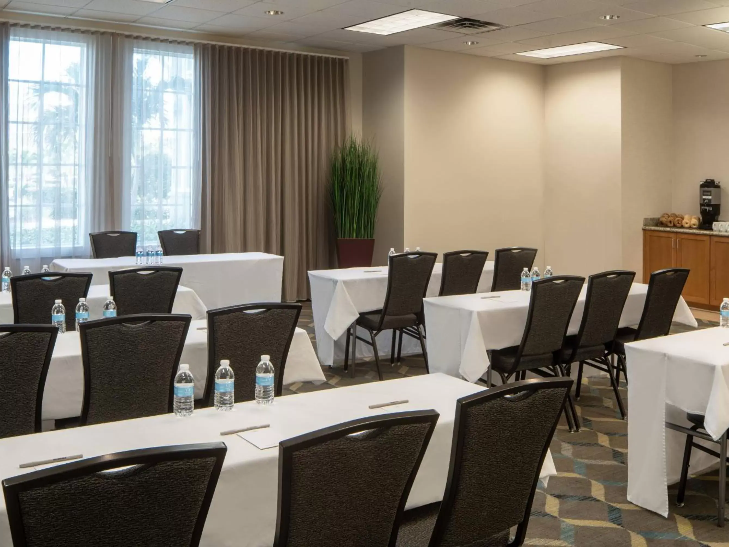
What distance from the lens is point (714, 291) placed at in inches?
369

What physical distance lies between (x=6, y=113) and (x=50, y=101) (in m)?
0.45

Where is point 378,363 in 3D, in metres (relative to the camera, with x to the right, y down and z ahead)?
(0.10, 0.67, 5.81)

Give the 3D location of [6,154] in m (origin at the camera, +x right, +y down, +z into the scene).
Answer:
(-3.54, -1.18, 7.61)

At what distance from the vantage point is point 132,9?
7473 mm

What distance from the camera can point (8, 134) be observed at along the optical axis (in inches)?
301

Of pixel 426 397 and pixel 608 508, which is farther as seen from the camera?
pixel 608 508

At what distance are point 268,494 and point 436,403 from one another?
0.79 m

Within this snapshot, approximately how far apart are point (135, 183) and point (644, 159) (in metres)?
6.43

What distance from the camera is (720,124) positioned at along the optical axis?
32.5 ft

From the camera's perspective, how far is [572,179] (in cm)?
1053

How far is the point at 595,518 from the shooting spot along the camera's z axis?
11.7ft

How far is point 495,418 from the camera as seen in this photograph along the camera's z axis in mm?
2164

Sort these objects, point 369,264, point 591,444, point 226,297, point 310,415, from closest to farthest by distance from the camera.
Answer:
point 310,415 < point 591,444 < point 226,297 < point 369,264

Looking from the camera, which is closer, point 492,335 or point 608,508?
point 608,508

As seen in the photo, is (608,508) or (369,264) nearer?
(608,508)

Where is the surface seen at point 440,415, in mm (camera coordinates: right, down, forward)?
(265, 492, 2694)

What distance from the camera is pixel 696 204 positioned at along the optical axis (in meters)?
10.3

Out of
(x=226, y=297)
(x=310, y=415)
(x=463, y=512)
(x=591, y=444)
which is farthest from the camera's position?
(x=226, y=297)

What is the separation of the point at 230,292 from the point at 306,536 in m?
5.24

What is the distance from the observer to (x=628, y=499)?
373 cm

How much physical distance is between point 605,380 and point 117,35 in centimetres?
598

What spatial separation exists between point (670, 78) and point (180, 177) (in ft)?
21.7
